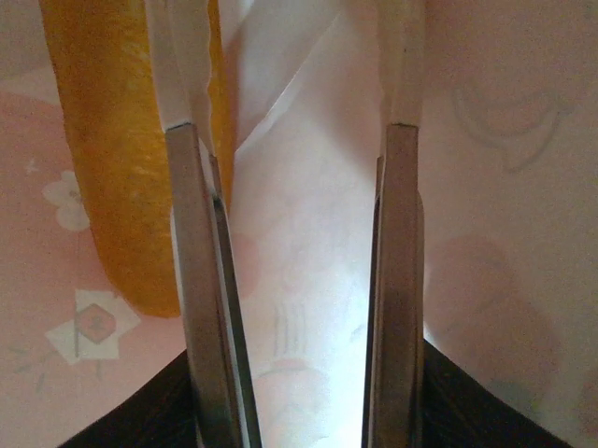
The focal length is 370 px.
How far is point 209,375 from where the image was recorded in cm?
7.6

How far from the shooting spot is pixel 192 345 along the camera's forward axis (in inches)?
3.06

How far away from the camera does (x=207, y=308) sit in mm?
79

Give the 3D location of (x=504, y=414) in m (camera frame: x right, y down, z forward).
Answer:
(0.034, 0.031, 0.060)

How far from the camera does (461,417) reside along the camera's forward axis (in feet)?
0.213

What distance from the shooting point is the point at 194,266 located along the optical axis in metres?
0.081

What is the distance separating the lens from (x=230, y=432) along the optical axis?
7.5 cm

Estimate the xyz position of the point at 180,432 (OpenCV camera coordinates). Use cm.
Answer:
(-2.5, 4.3, 7.5)

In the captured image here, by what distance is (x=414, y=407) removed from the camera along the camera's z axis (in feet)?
0.240

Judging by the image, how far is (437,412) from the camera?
0.074 metres

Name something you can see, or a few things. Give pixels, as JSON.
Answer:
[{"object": "yellow fake bread", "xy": [112, 168]}]
